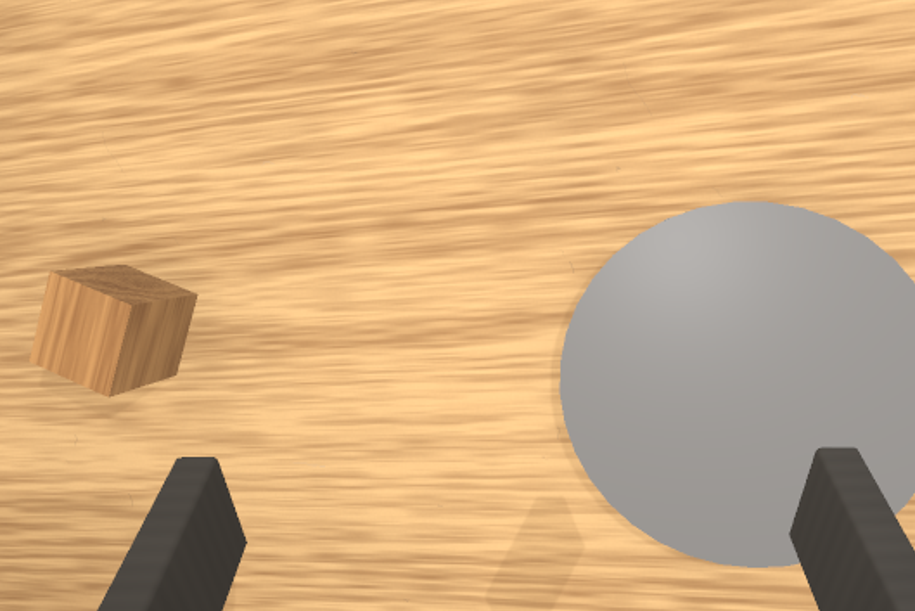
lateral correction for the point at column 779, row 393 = Right.
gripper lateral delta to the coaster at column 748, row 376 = 0.058m to the right.
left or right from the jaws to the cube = Left.
